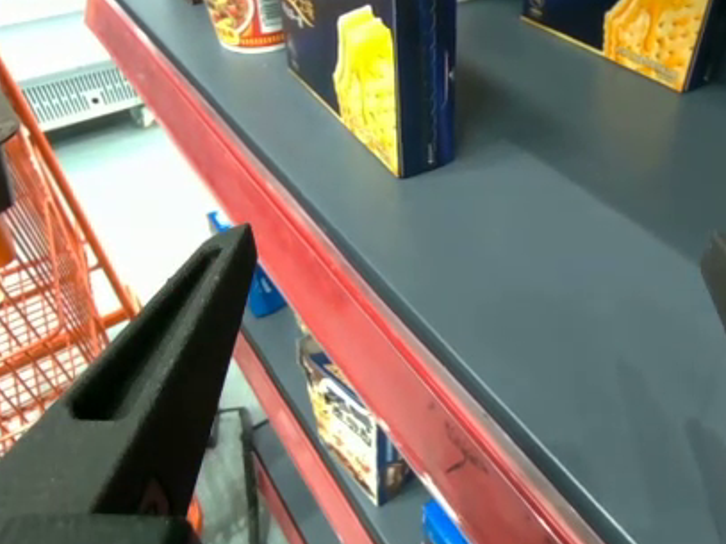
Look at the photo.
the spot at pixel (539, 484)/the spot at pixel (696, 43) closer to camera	the spot at pixel (539, 484)
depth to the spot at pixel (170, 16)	516 mm
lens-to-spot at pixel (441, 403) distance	227 mm
